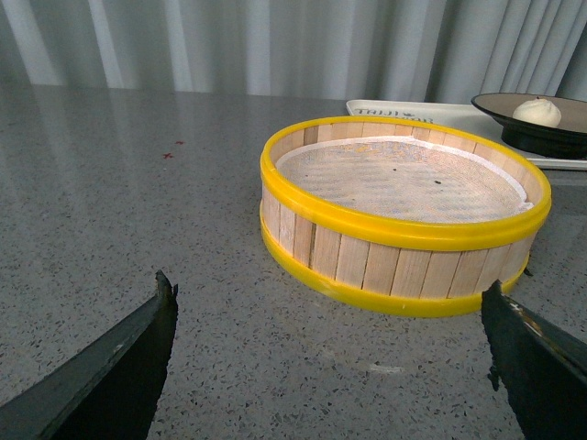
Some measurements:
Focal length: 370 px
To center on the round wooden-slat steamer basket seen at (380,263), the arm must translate right.
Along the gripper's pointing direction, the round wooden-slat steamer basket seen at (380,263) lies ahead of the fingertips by 10cm.
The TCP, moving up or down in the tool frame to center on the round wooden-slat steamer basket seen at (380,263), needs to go 6cm down.
